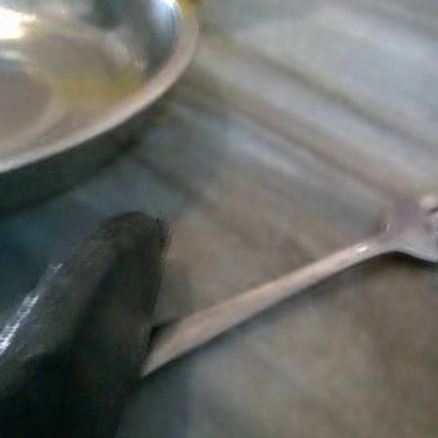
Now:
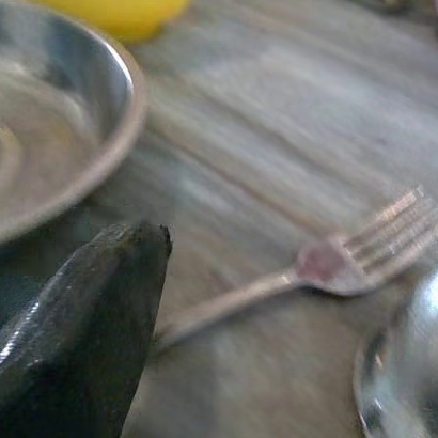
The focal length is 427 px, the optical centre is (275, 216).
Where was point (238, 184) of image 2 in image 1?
[304, 147]
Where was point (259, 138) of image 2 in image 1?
[320, 99]
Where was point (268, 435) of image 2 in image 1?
[373, 419]
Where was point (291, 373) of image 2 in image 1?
[388, 350]
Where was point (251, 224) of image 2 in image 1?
[324, 189]
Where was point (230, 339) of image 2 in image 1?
[317, 313]
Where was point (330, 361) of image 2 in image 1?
[430, 337]
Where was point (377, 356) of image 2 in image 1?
out of view
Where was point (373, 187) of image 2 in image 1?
out of view
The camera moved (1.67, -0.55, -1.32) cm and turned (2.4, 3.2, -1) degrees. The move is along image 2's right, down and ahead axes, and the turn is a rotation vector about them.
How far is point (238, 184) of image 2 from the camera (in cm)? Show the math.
Match in image 1: (304, 147)
Lens distortion: small
Without the rotation = (304, 147) rotated by (-2.4, -3.2, 1) degrees = (281, 166)
Shift in x = 281 - 238 = 43 px
Pixels from centre = 281 - 275 = 6 px
Depth = (focal length · move right - pixels from centre · move ahead) / shift = (427 · 1.67 - 6 · (-1.32)) / 43 = (713.09 - (-7.92)) / 43 = 721.01 / 43 = 16.8 cm
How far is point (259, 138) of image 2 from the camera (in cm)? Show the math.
Match in image 1: (320, 99)
Lens distortion: small
Without the rotation = (320, 99) rotated by (-2.4, -3.2, 1) degrees = (298, 119)
Shift in x = 298 - 259 = 39 px
Pixels from centre = 298 - 275 = 23 px
Depth = (focal length · move right - pixels from centre · move ahead) / shift = (427 · 1.67 - 23 · (-1.32)) / 39 = (713.09 - (-30.36)) / 39 = 743.45 / 39 = 19.1 cm
